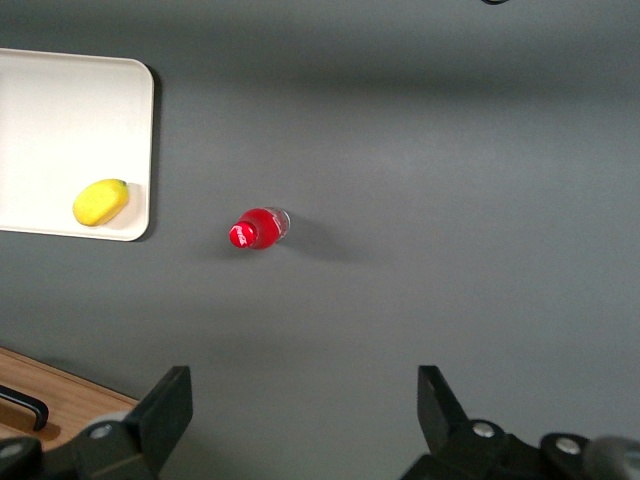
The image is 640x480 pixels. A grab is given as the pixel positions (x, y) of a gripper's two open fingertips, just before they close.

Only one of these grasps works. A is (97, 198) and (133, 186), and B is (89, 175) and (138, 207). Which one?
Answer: B

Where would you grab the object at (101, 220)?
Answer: [[81, 182], [124, 226]]

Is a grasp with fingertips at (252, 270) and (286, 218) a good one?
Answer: No

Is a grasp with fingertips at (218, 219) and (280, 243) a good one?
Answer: Yes

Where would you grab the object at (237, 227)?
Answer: [[246, 208], [265, 252]]

